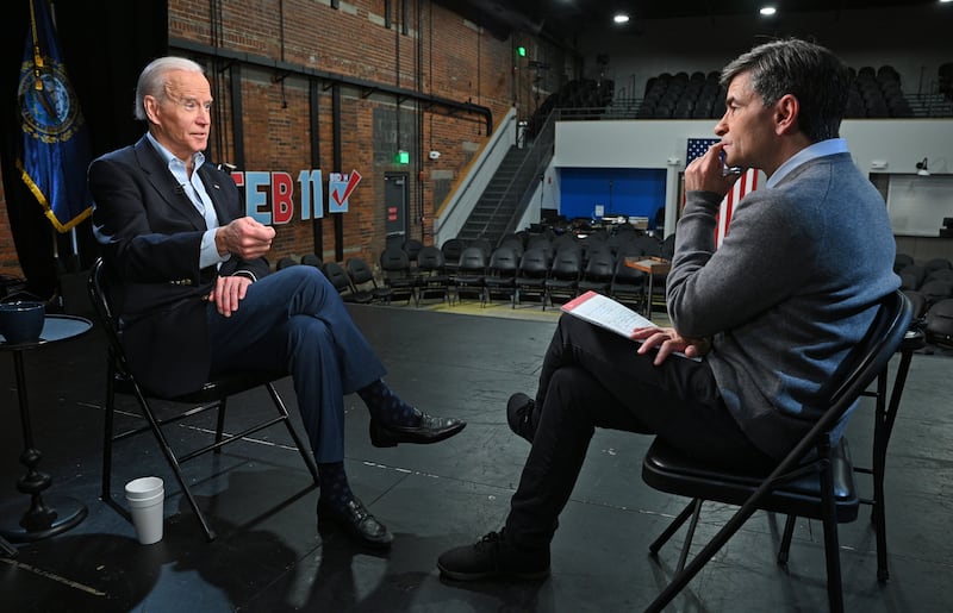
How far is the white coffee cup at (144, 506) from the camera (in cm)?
195.5
